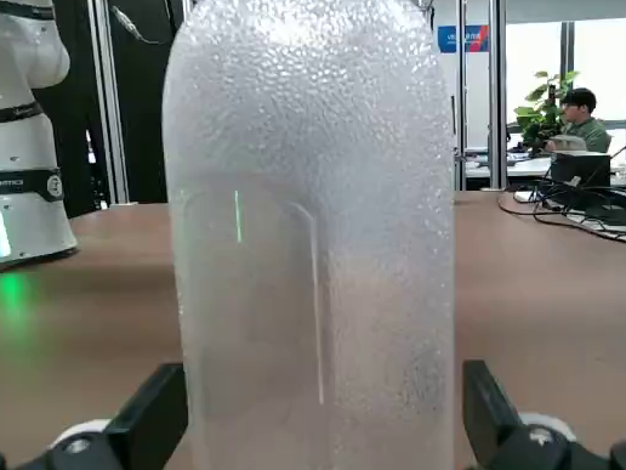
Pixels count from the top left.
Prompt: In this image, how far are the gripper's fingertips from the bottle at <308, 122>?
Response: 8.5cm

